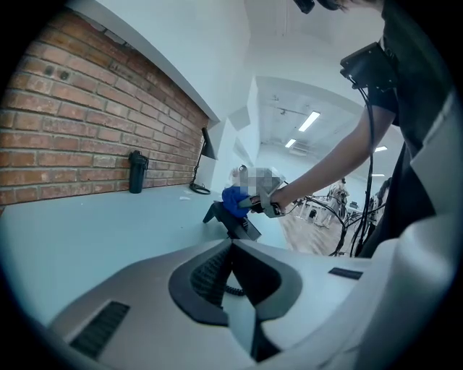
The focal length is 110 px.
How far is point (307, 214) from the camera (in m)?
4.134
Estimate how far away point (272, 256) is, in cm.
7.0
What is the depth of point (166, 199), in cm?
52.4
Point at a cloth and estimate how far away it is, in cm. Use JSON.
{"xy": [232, 196], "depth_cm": 40.7}
